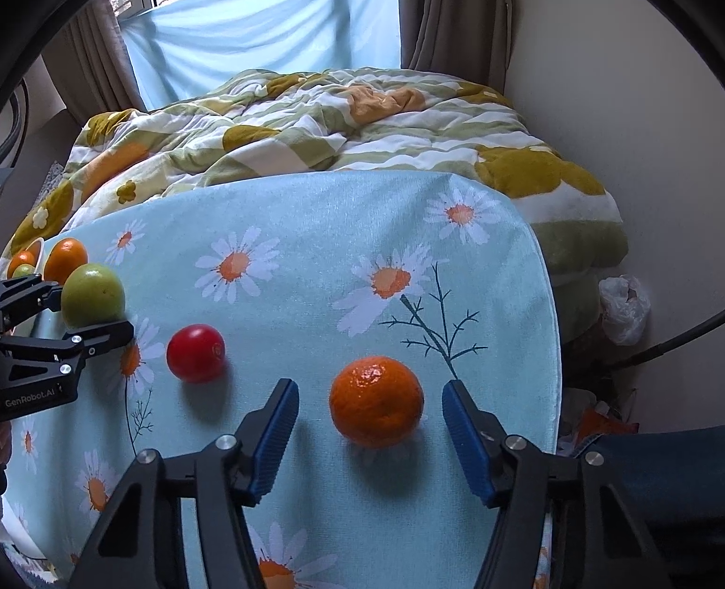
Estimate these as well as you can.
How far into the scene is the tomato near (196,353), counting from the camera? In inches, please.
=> Maybe 4.7 inches.
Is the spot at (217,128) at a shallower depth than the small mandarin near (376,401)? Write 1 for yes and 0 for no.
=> 0
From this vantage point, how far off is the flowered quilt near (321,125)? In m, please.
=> 0.533 metres.
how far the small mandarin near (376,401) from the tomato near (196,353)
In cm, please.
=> My estimate is 8.7 centimetres.
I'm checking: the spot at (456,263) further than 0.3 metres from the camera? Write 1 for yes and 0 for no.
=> 0
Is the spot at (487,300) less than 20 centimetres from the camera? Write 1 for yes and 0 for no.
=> 1
